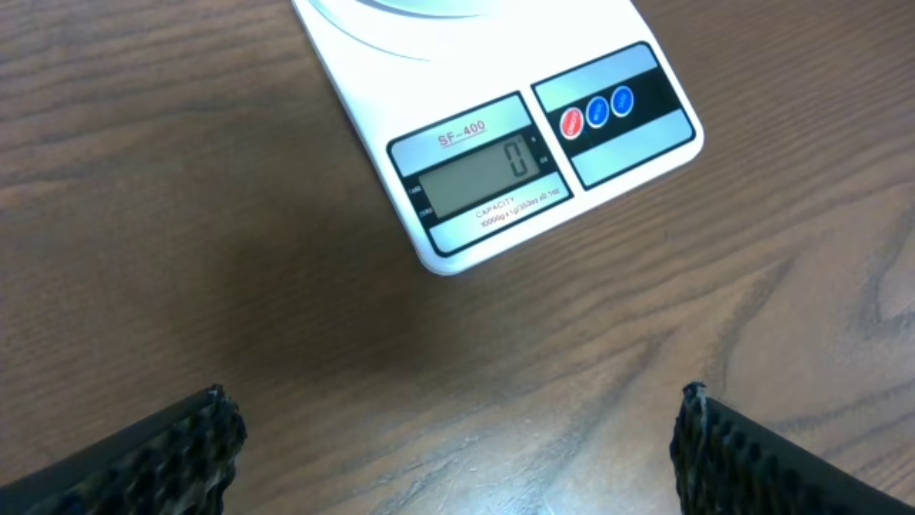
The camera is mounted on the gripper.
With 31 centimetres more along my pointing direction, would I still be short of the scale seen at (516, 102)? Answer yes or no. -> No
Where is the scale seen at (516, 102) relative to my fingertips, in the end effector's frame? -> Move 2.5 centimetres to the right, 4.3 centimetres up and 14.8 centimetres forward.
